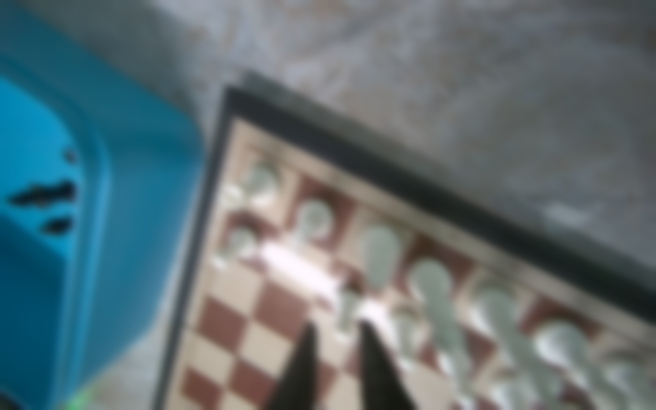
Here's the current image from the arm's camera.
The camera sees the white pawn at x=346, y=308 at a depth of twelve centimetres.
